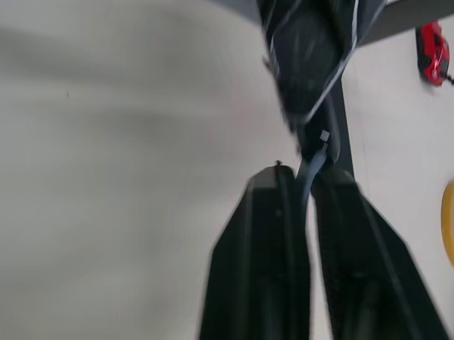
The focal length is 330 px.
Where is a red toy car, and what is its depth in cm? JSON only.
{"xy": [432, 46], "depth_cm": 40.8}
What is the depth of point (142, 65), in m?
0.153
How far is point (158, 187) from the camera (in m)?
0.150
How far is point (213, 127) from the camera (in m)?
0.177
